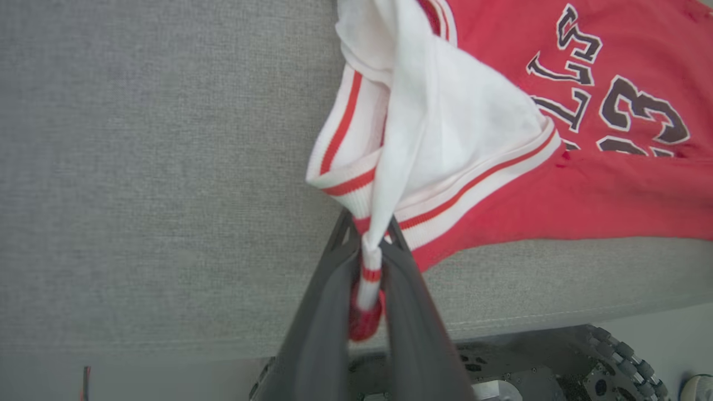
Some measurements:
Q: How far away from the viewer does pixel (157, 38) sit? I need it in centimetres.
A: 15.1
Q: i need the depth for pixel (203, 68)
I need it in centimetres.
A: 15.3
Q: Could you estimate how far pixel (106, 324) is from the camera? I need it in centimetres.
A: 13.7
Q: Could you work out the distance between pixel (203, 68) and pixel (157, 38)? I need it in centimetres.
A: 3.1
